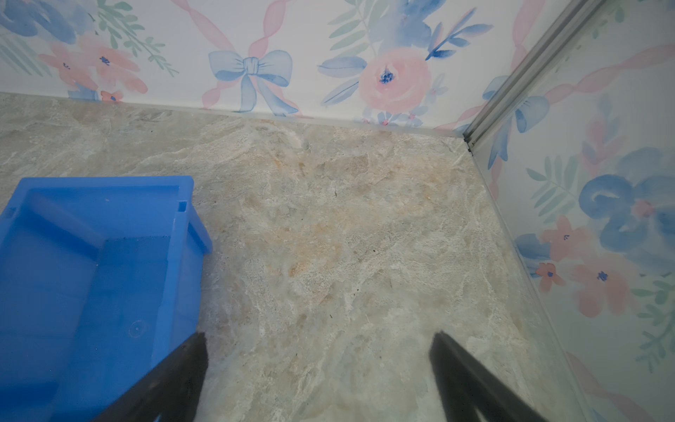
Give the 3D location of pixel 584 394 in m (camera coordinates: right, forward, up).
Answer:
(0.402, 0.364, -0.267)

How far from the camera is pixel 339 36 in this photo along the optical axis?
0.397 meters

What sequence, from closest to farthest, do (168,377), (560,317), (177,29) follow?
(168,377)
(177,29)
(560,317)

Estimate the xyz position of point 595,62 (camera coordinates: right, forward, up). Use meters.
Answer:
(0.419, 0.364, 0.211)

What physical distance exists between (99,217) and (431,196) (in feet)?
1.618

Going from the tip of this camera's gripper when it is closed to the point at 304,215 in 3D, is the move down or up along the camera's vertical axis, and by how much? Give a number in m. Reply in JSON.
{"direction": "up", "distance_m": 0.041}

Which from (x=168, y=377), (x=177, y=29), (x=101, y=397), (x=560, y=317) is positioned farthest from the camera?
(x=560, y=317)

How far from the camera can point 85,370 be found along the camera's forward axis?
0.252 meters

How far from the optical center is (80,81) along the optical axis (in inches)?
16.67

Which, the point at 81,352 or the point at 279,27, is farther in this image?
the point at 279,27

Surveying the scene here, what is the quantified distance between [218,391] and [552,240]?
0.559 metres

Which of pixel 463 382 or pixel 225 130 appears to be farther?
pixel 225 130

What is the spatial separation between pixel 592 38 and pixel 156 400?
630 mm

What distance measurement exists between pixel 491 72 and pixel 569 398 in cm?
50.9

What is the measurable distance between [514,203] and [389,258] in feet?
1.065

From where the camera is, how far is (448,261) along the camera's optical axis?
382mm

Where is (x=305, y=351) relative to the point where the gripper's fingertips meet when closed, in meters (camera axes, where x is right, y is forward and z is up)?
(-0.021, 0.199, -0.115)

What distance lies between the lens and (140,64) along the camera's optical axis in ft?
1.342

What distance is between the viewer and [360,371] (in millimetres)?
292

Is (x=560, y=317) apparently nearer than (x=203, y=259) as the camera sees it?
No

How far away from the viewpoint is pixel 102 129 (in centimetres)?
40.5

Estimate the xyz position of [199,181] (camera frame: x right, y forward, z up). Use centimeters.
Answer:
(-20.1, 38.4, 4.1)

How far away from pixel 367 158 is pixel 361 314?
268 mm

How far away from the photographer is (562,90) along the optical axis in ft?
1.333

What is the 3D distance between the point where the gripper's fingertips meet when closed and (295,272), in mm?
249

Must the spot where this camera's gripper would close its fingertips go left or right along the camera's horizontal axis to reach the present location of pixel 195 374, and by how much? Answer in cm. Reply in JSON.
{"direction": "left", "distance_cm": 4.4}

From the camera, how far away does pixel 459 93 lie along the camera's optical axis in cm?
49.6
